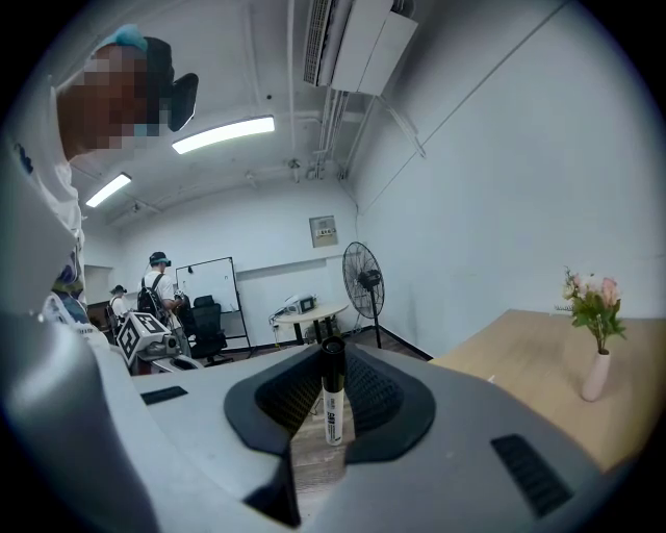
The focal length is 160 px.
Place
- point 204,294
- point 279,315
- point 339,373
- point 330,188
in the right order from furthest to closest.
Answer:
1. point 330,188
2. point 204,294
3. point 279,315
4. point 339,373

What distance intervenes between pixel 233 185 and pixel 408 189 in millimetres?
3078

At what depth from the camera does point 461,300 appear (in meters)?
1.03

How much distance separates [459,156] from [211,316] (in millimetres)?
3405

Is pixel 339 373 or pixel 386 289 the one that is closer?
pixel 339 373

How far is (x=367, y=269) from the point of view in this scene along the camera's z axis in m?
1.56

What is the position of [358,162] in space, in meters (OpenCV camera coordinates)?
(0.424, -1.747, 2.374)

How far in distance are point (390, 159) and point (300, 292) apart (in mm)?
2394

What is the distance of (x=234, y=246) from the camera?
2562 millimetres

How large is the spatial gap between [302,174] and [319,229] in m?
1.13

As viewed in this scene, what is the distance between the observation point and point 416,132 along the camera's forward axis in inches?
42.98

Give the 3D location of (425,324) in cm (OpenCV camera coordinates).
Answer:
(98.8, 63.6, 149.6)

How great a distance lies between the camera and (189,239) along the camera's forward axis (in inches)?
96.36

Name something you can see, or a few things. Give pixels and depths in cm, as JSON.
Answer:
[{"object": "pen", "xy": [331, 392], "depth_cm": 9.7}]

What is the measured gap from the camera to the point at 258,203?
8.782 feet

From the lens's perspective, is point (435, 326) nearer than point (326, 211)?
Yes

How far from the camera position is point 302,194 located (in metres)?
2.79

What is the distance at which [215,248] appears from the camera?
2.51 metres
